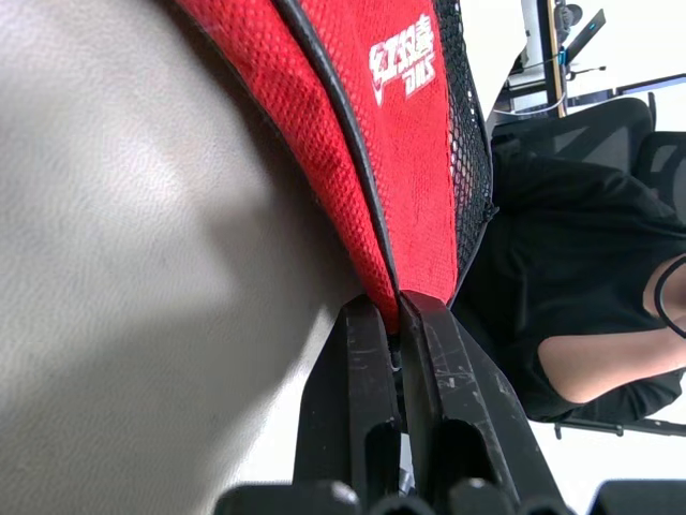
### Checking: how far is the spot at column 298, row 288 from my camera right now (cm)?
9.7 cm, roughly.

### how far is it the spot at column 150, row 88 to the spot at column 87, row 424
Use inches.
Roughly 2.1 in in a straight line.

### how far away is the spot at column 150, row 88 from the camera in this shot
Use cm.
Depth: 6.9 cm.

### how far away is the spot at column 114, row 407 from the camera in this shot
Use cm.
Estimated at 6.7 cm.

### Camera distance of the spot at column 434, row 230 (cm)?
Somewhere near 14.4 cm.

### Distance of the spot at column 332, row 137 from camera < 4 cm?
No.

